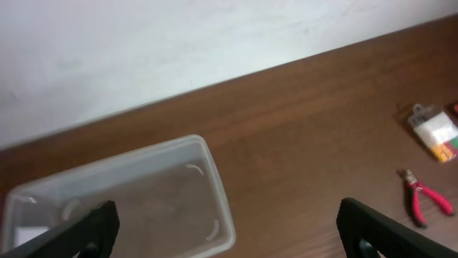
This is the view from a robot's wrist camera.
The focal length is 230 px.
the container near (159, 180) side relative to gripper (left/right) = left
distance camera to the container near (159, 180) (cm) = 46.6
